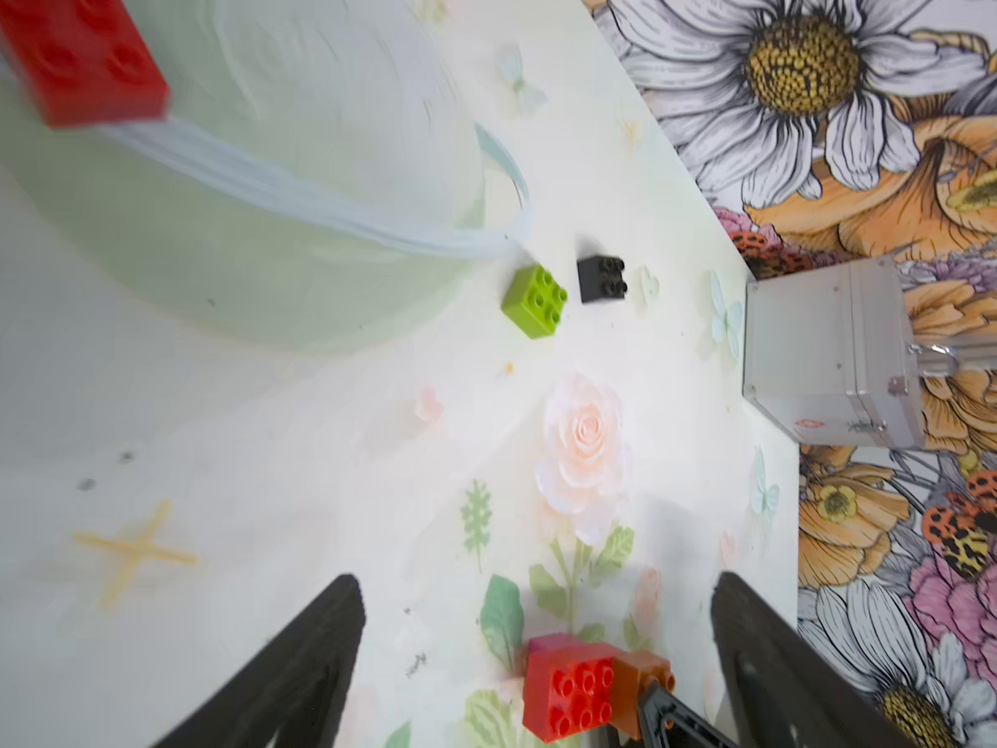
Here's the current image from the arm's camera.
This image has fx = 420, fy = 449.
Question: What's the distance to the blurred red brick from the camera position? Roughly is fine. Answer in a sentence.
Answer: Along the camera's viewing axis, the blurred red brick is 5 inches out.

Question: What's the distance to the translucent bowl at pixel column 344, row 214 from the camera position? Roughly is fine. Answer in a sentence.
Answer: Along the camera's viewing axis, the translucent bowl is 8 inches out.

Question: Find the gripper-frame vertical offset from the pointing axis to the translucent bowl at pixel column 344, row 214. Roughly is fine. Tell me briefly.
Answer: Go 2 inches up.

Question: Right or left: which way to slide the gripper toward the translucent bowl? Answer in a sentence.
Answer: Horizontally, the translucent bowl is offset from the gripper to the left.

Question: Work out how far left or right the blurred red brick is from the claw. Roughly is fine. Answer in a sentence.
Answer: Compared with the fingertips, the blurred red brick sits off to the side by 6 inches left.

